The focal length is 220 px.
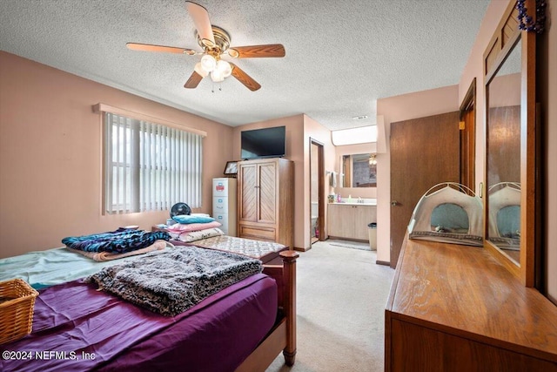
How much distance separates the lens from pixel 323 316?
2.03 m

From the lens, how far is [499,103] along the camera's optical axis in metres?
1.17

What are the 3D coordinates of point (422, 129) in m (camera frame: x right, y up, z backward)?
(1.84, 0.72, -2.82)

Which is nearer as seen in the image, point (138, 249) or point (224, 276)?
point (224, 276)

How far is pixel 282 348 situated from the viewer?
4.66 ft

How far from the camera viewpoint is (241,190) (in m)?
4.31

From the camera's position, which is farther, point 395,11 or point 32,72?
point 32,72

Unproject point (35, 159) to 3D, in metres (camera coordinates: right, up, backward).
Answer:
(-2.62, 0.28, -2.37)

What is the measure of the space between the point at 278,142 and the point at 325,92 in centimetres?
136

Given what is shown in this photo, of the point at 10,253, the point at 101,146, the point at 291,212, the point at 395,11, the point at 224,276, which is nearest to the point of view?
the point at 224,276

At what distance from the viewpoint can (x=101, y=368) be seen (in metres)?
0.69

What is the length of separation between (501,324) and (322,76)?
2.74 meters

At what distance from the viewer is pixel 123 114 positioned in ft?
9.84

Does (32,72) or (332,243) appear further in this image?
(332,243)

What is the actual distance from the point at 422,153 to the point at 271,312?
267 centimetres

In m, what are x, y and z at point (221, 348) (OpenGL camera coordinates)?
(-0.25, -0.71, -0.96)

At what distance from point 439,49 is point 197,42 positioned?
7.65 ft

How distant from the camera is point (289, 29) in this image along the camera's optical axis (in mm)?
1914

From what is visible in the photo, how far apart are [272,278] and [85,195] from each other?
269cm

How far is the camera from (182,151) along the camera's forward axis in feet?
12.6

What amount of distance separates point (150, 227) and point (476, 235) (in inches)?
151

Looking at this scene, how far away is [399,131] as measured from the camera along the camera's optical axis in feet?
9.83

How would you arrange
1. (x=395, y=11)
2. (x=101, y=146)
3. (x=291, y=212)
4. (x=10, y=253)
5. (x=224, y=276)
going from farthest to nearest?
(x=291, y=212) > (x=101, y=146) > (x=10, y=253) > (x=395, y=11) > (x=224, y=276)
